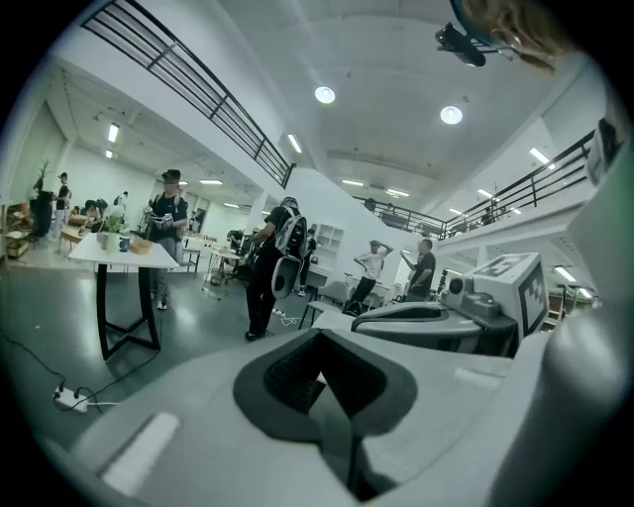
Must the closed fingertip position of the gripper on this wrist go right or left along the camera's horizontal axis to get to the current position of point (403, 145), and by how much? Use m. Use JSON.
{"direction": "right", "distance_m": 3.042}

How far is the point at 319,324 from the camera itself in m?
0.715

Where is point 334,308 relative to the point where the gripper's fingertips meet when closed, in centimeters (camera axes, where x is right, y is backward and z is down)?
(19.7, -174.2, 62.3)

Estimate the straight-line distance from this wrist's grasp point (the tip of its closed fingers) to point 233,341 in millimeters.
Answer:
1602

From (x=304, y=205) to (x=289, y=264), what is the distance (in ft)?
10.130

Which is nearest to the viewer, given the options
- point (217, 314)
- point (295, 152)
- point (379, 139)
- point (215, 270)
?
point (217, 314)

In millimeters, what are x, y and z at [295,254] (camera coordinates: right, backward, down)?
(-238, -1558, -9)

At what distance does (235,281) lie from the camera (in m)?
2.835

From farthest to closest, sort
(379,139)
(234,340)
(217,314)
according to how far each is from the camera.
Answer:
(379,139) → (217,314) → (234,340)

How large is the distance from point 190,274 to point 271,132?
4.106 metres

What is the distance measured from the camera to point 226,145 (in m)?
2.239

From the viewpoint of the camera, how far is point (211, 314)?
1.495 metres

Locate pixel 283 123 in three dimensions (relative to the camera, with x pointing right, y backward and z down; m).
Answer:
(-1.060, -3.648, -4.084)

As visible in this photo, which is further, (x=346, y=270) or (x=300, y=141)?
(x=300, y=141)

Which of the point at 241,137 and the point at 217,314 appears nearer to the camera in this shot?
the point at 217,314

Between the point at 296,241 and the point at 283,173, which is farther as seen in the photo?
the point at 283,173

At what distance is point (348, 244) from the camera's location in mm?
3811

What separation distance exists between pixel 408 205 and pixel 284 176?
277.80 inches

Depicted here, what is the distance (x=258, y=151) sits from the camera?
3.107 meters

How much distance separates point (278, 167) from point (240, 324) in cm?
440.6

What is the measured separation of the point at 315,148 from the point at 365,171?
2730 millimetres

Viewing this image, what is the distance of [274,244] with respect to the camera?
1.419m

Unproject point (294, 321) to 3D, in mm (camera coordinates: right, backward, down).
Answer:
(-347, -2079, 963)

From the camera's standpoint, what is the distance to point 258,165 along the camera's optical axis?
3.187 metres

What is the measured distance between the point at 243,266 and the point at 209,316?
4.904 feet

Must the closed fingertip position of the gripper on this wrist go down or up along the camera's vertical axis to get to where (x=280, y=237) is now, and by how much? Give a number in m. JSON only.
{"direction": "up", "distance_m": 0.232}

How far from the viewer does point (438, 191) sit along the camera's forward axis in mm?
5150
